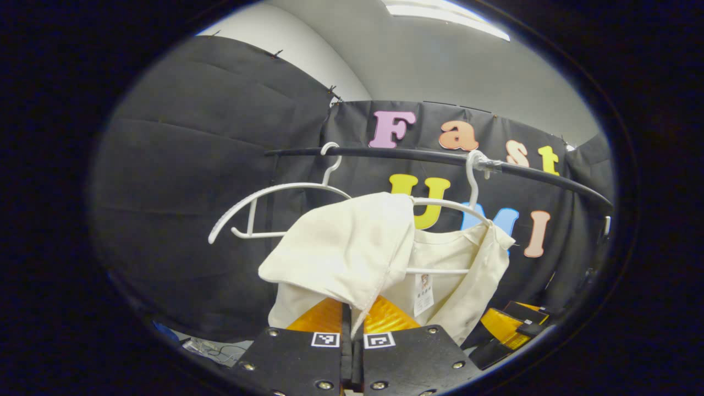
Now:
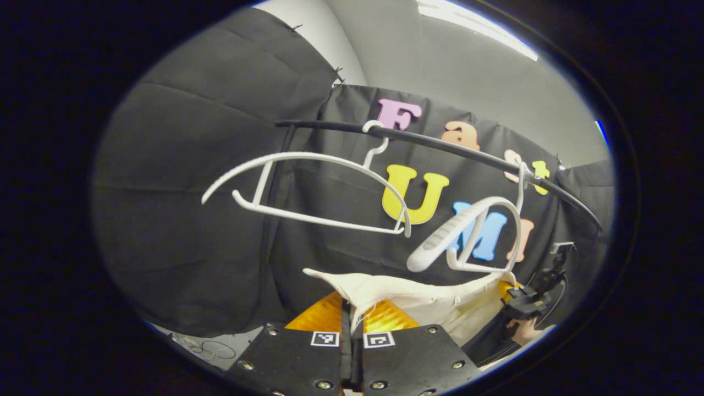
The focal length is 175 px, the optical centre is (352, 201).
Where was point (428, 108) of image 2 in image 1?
[422, 112]
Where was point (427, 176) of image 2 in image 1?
[428, 181]
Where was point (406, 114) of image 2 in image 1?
[401, 123]
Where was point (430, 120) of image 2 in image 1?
[425, 124]
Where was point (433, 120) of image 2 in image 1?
[429, 123]
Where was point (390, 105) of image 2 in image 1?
[384, 116]
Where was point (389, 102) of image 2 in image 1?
[384, 113]
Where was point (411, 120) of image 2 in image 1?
[406, 128]
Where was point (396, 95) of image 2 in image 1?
[389, 105]
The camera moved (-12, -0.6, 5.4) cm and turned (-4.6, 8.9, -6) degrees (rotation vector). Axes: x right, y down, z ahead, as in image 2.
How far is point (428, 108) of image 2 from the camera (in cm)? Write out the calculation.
Same point in image 1: (422, 112)
Lens distortion: too large to triangulate
Depth by eye ≈ 96.6 cm
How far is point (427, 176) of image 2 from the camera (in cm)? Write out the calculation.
Same point in image 1: (428, 181)
Lens distortion: small
Without the rotation = (428, 181) rotated by (4.6, -8.9, 6) degrees = (400, 174)
Shift in x = 400 - 427 = -27 px
Pixels from centre = 400 - 352 = 48 px
Depth = (focal length * move right - pixels from centre * move ahead) / shift = (175 * (-12) - 48 * 5.4) / (-27) = (-2100 - 259.2) / (-27) = -2359.2 / (-27) = 87.4 cm
